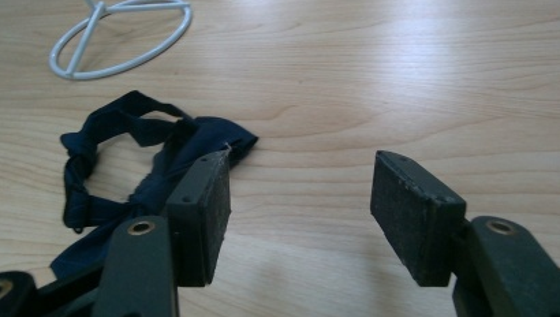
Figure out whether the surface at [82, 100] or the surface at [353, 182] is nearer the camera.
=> the surface at [353, 182]
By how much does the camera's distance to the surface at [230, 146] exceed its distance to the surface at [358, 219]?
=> about 2.6 cm
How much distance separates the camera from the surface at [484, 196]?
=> about 12.9 cm
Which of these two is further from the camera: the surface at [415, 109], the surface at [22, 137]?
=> the surface at [22, 137]
